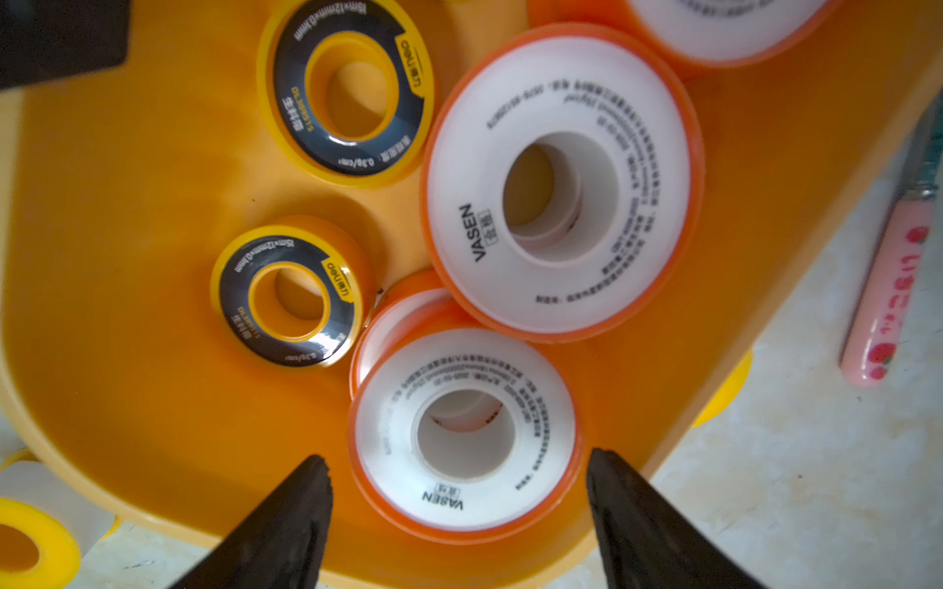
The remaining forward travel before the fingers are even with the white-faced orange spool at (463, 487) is 0.7 centimetres.
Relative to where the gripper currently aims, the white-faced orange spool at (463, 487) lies 0.0 centimetres to the left and 1.6 centimetres down.
